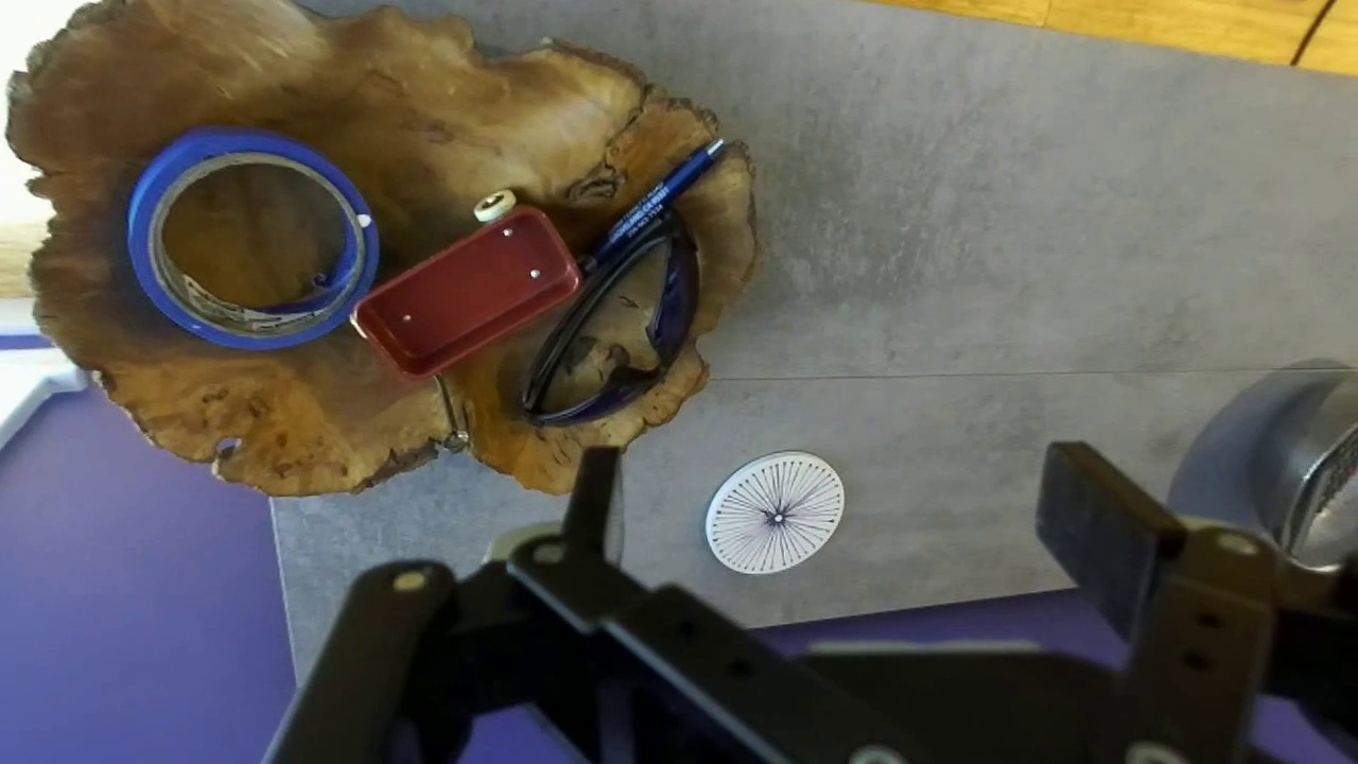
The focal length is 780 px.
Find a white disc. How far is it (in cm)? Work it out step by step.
Position in the image: (776, 510)
Opposite edges: (709, 545), (840, 479)
Size in pixels = sqrt((840 - 709)^2 + (545 - 479)^2) = 147 px
True size: about 10.4 cm
Distance = focal length * true size / size in pixels = 780 * 10.4 / 147 = 55.2 cm
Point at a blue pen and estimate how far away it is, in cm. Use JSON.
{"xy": [658, 200], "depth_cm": 37.7}
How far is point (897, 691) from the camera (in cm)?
8.9
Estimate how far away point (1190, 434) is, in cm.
65.0
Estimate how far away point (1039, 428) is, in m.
0.59
